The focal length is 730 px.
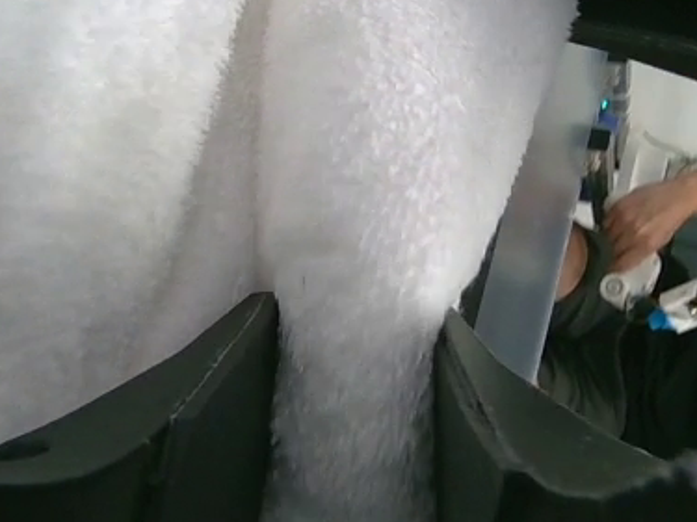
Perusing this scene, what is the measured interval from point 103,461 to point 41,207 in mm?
77

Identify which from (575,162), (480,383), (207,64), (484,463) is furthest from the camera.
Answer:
(575,162)

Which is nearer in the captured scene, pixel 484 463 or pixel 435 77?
pixel 484 463

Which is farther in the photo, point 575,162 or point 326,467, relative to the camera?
point 575,162

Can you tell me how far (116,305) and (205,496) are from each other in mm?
72

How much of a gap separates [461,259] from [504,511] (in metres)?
0.084

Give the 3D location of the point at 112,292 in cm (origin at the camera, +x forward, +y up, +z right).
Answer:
(15.2, -0.6, -4.8)

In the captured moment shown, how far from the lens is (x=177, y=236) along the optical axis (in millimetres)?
162

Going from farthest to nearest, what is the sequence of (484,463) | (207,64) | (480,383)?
(207,64) → (480,383) → (484,463)

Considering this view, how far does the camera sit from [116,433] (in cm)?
8.1

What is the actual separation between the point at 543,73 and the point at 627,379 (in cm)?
109.4

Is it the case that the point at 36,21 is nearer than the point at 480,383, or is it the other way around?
the point at 480,383

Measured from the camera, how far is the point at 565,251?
0.928 meters

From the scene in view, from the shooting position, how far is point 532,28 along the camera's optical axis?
152mm

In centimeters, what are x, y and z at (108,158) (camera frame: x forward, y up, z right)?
(14.4, 2.0, -4.7)

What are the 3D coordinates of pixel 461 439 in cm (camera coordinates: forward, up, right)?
(8.9, -2.2, 1.4)

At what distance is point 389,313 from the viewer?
0.131 metres

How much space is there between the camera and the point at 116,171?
0.146 m

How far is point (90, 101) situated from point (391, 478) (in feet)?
0.292

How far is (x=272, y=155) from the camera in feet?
0.472

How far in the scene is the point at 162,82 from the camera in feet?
0.495

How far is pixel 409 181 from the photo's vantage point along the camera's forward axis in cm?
13.4

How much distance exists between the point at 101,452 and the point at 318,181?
0.238 ft
